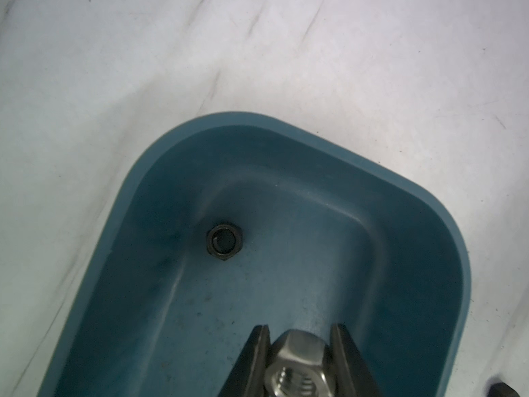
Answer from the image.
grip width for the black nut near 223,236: 2.1 centimetres
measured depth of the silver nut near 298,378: 7.4 centimetres
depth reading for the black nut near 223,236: 14.6 centimetres
